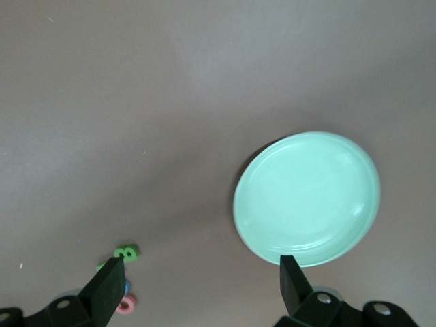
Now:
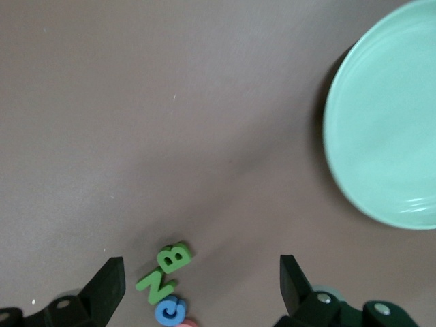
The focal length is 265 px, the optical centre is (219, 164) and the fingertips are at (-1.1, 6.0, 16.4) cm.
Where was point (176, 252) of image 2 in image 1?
[127, 251]
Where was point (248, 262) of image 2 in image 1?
[176, 265]
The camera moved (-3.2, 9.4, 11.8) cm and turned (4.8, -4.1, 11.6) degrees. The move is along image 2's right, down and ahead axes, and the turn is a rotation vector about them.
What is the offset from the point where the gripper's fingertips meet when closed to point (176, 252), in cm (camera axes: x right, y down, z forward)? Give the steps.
Match in image 1: (127, 251)
Lens distortion: small
Corrected for the turn = (127, 251) rotated by (-4.8, 4.1, -11.6) degrees = (167, 290)
Disparity in y = 290 - 252 = 38 px
Pixels from centre = 290 - 164 = 126 px
Depth = (focal length * move down - pixels from centre * move ahead) / disparity = (265 * 9.4 - 126 * 11.8) / 38 = (2491 - 1486.8) / 38 = 1004.2 / 38 = 26.4 cm
Right of the camera = (x - centre x) * depth / focal length = (176 - 219) * 26.4 / 265 = -4.3 cm
Down from the camera = (y - centre y) * depth / focal length = (252 - 164) * 26.4 / 265 = 8.8 cm
Offset = (right, down, depth) - fingertips = (-4.3, 8.8, 26.4) - (-1.1, 6.0, 16.4) = (-3.2, 2.8, 10.0) cm
Between the fingers? no
